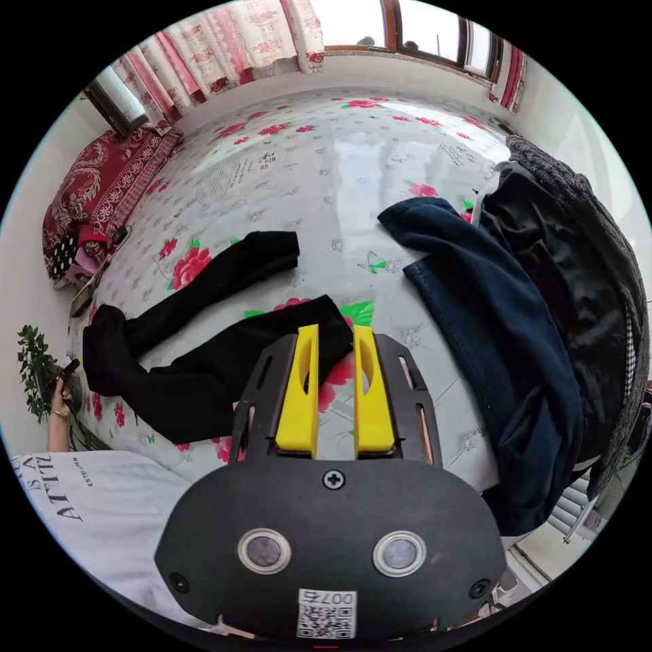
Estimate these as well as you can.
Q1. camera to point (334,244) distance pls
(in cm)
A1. Somewhere near 43.6 cm.

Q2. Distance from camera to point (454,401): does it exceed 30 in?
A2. no

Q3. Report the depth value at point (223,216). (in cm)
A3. Around 51.6 cm.

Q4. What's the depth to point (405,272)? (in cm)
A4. That's 37.8 cm.

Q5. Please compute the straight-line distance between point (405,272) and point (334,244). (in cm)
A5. It's about 18.1 cm.

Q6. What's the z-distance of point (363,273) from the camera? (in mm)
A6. Roughly 411 mm from the viewpoint.

